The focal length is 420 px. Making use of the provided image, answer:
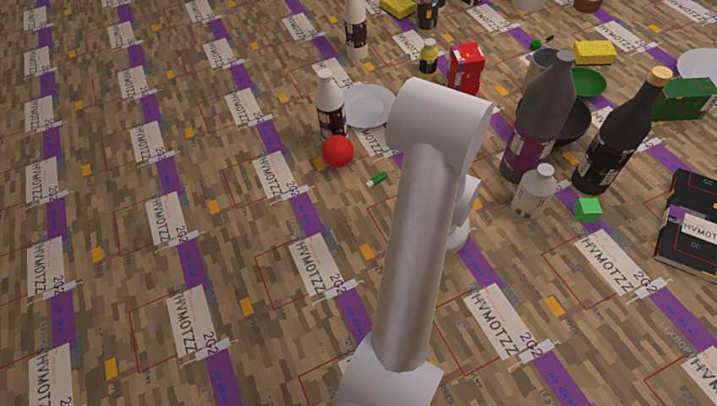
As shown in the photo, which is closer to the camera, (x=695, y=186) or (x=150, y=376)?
(x=150, y=376)

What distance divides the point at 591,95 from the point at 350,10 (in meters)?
0.658

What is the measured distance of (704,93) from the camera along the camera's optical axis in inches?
37.29

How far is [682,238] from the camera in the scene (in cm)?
81.7

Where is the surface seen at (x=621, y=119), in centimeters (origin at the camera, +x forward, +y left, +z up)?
(75.2, -47.4, 15.0)

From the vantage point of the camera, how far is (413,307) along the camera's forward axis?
0.484 m

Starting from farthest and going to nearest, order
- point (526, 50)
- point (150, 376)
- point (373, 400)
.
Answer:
point (526, 50) > point (150, 376) > point (373, 400)

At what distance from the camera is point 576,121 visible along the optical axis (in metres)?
0.991

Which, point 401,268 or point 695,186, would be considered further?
point 695,186

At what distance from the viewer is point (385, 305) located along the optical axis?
1.628 feet

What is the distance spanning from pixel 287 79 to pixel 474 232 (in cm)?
68.1

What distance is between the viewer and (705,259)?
0.791 metres

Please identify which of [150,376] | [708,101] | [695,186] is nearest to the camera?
[150,376]

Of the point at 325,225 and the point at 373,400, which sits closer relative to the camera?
the point at 373,400

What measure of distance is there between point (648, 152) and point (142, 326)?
1158 millimetres

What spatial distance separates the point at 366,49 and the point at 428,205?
0.847 metres

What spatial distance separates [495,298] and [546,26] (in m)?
0.887

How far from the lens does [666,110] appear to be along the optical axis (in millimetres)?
979

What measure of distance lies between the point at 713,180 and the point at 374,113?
30.04 inches

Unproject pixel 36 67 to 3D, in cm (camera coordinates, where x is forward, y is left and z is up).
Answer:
(129.4, 100.0, 42.2)

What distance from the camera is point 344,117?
98.1 centimetres

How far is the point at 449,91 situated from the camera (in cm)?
49.1

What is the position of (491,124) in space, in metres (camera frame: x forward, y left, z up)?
(1.041, -0.333, 0.195)
